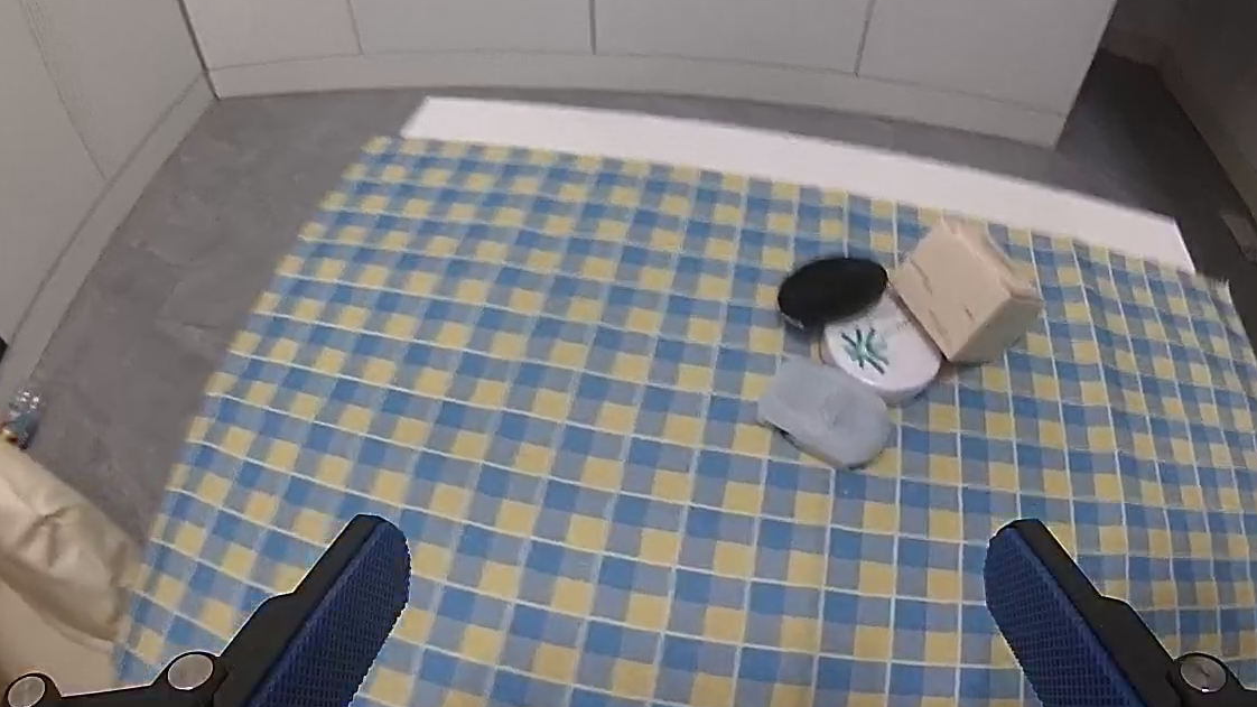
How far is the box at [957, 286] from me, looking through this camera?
It's 28.9 centimetres away.

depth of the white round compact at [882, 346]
Its depth is about 30.5 centimetres.

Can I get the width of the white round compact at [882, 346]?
Approximately 4.6 centimetres.

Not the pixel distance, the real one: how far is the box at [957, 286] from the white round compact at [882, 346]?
I get 4.4 centimetres.

